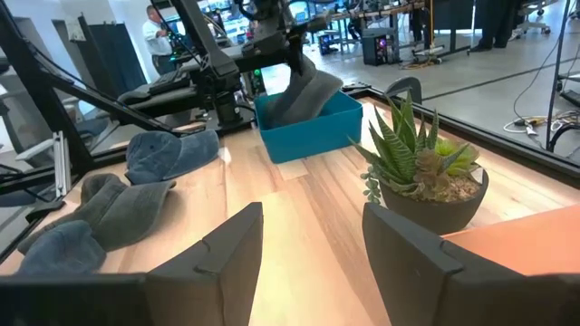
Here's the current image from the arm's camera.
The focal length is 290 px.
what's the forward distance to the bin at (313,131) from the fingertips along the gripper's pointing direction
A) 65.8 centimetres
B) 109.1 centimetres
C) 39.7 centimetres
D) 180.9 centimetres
C

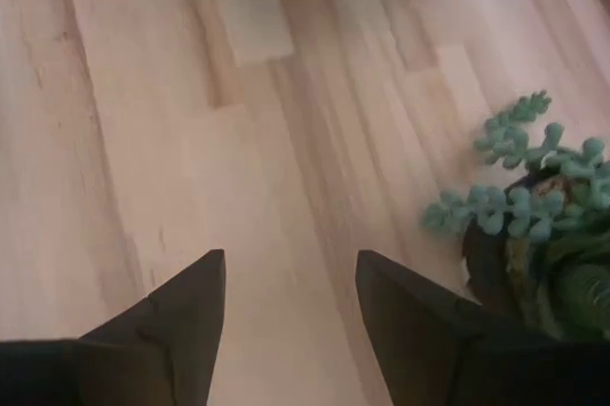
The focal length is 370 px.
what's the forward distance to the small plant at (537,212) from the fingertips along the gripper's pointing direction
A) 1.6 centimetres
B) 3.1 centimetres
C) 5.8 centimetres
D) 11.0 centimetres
C

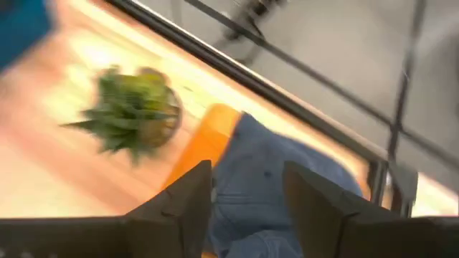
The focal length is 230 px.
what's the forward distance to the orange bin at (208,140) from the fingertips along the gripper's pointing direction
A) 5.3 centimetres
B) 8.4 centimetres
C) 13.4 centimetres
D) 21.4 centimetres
D

